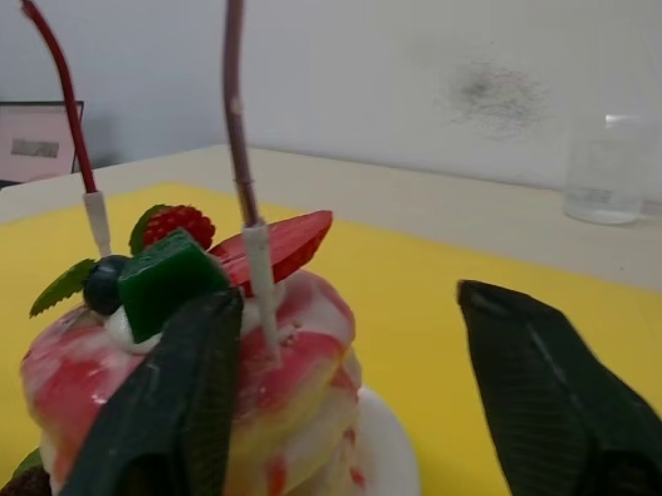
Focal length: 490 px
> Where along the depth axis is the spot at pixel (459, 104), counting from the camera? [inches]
26.4in
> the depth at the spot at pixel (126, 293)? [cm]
9.9cm
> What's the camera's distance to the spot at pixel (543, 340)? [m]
0.074m
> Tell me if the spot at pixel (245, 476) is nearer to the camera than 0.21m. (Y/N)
Y
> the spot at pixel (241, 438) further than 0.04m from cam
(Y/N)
Y
